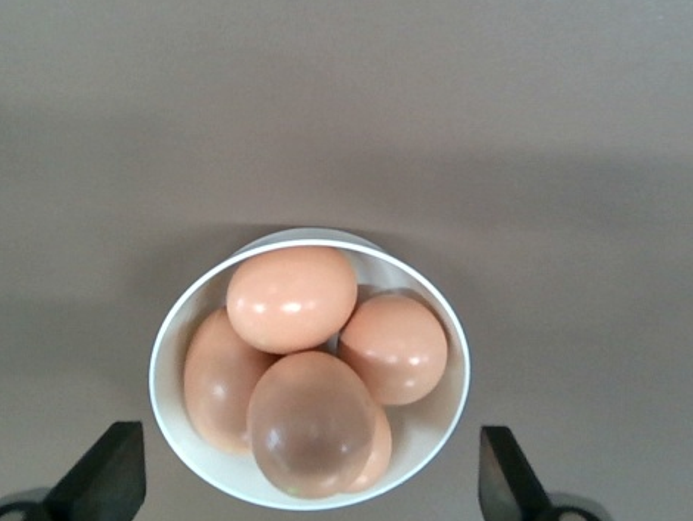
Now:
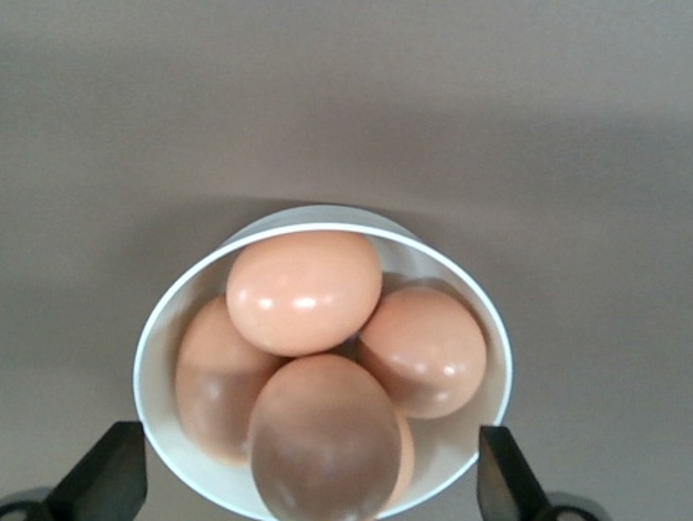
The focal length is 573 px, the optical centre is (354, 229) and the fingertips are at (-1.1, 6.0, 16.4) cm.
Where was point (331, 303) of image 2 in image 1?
[314, 307]
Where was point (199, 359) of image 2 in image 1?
[204, 360]
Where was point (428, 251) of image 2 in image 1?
[397, 263]
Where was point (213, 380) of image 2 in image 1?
[216, 378]
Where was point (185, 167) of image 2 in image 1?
[188, 199]
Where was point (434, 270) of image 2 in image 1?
[403, 281]
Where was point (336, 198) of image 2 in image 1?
[318, 222]
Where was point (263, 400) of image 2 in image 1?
[259, 391]
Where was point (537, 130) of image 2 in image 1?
[488, 160]
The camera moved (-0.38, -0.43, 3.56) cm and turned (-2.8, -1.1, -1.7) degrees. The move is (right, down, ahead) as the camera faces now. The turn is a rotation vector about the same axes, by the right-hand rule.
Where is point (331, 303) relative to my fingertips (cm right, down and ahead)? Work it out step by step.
Same point in image 1: (314, 307)
Lens distortion: small
Without the rotation = (314, 307) rotated by (2.8, 1.1, 1.7) degrees = (323, 278)
Disparity in y = 278 - 303 = -25 px
Pixels from centre = 278 - 229 = 49 px
Depth = (focal length * move down - pixels from centre * move ahead) / disparity = (573 * (-0.43) - 49 * 3.56) / (-25) = (-246.39 - 174.44) / (-25) = -420.83 / (-25) = 16.8 cm
Right of the camera = (x - centre x) * depth / focal length = (331 - 354) * 16.8 / 573 = -0.7 cm
Down from the camera = (y - centre y) * depth / focal length = (303 - 229) * 16.8 / 573 = 2.2 cm
From the fingertips = (right, down, depth) - fingertips = (-0.7, 2.2, 16.8) - (-1.1, 6.0, 16.4) = (0.4, -3.8, 0.4) cm
If I closed now, would that point be between the fingertips? no
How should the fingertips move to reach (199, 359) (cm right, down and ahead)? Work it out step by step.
Same point in image 1: (204, 360)
Lens distortion: small
Without the rotation = (204, 360) rotated by (2.8, 1.1, 1.7) degrees = (214, 326)
Disparity in y = 326 - 359 = -33 px
Pixels from centre = 326 - 229 = 97 px
Depth = (focal length * move down - pixels from centre * move ahead) / disparity = (573 * (-0.43) - 97 * 3.56) / (-33) = (-246.39 - 345.32) / (-33) = -591.71 / (-33) = 17.9 cm
Right of the camera = (x - centre x) * depth / focal length = (199 - 354) * 17.9 / 573 = -4.8 cm
Down from the camera = (y - centre y) * depth / focal length = (359 - 229) * 17.9 / 573 = 4.1 cm
From the fingertips = (right, down, depth) - fingertips = (-4.8, 4.1, 17.9) - (-1.1, 6.0, 16.4) = (-3.7, -1.9, 1.5) cm
If I closed now, would that point be between the fingertips? no
